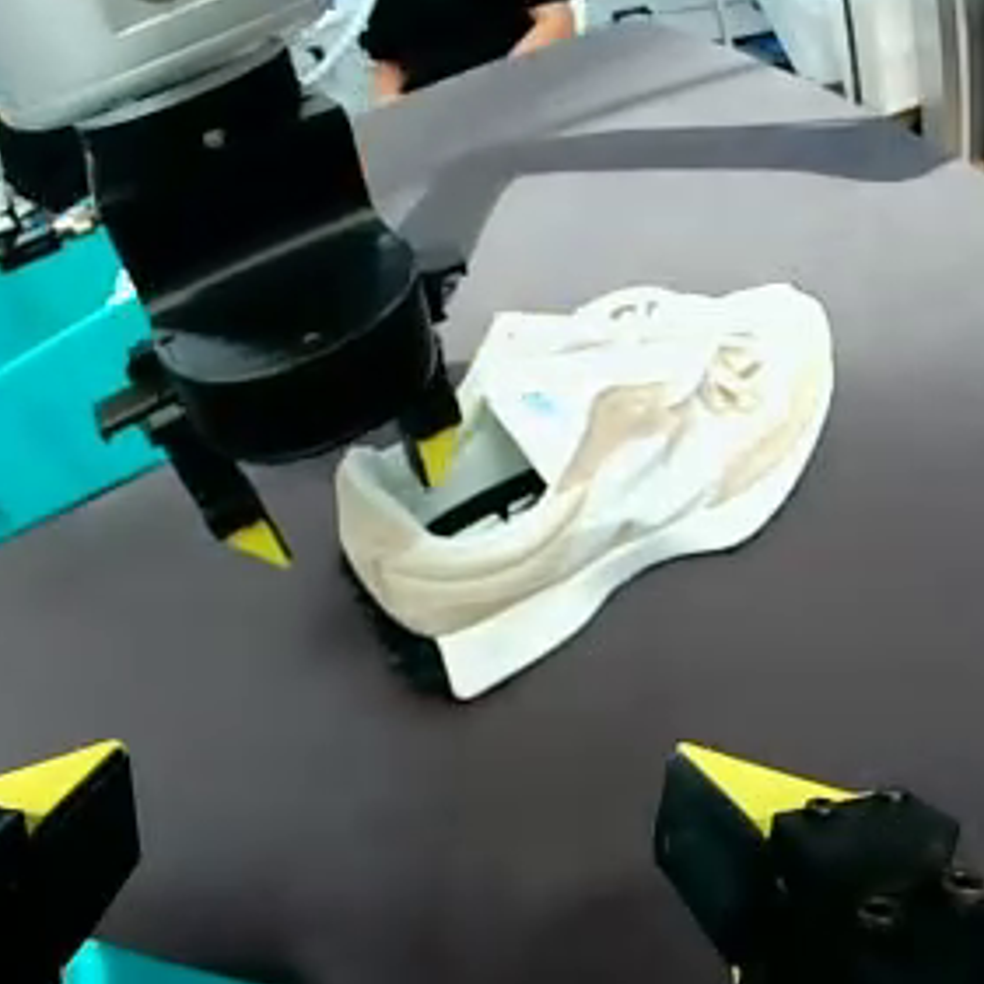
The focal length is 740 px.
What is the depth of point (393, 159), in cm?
83.6
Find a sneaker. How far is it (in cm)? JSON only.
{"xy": [639, 425], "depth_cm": 29.8}
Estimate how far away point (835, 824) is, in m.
0.07
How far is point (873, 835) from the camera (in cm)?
6.6
